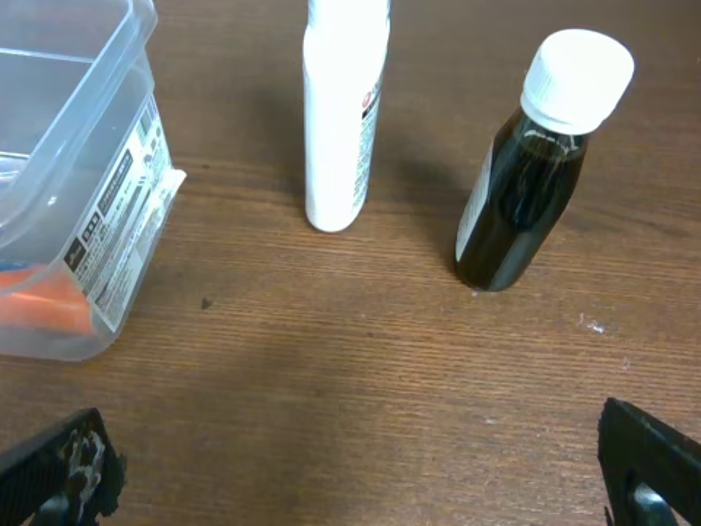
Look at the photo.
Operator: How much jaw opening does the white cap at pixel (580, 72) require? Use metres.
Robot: 0.030 m
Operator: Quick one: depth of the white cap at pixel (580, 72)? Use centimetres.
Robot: 14.9 cm
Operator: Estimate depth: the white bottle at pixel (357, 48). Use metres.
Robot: 0.168 m
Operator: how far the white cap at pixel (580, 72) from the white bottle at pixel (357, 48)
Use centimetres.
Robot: 7.4 cm
